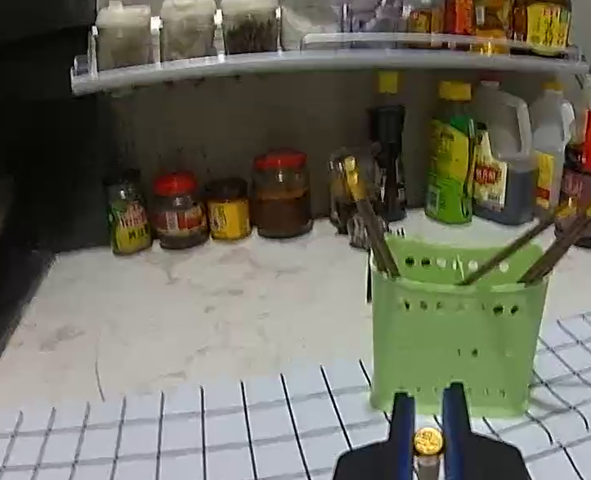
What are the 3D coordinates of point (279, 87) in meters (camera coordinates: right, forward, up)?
(-0.033, 0.800, 0.246)

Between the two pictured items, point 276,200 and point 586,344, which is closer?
point 586,344

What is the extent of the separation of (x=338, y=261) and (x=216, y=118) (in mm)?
311

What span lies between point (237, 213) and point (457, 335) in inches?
19.78

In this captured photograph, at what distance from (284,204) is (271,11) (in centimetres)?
29.7

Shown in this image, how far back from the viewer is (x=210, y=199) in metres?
0.811

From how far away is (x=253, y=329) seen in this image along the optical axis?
22.33 inches

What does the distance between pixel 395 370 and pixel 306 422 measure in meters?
0.089

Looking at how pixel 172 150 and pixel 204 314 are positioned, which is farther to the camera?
pixel 172 150

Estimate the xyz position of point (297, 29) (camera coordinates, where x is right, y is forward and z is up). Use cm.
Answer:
(-0.9, 68.4, 30.1)

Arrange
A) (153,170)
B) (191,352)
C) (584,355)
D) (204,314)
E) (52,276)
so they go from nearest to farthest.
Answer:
(584,355), (191,352), (204,314), (52,276), (153,170)

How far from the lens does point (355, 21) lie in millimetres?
701

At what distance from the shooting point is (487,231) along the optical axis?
802 mm

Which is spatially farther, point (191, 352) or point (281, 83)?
point (281, 83)

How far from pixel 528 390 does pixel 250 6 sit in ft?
1.984

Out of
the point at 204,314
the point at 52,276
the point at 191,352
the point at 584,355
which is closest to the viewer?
the point at 584,355

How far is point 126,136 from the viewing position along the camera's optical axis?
0.790 metres

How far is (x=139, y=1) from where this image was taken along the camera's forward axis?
2.359ft

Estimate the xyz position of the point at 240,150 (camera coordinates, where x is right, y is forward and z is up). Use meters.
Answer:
(-0.094, 0.828, 0.148)

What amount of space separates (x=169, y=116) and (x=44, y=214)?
10.93 inches

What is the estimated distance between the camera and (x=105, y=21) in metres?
0.624

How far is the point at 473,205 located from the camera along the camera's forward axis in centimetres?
85.9

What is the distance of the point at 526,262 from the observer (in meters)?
0.394
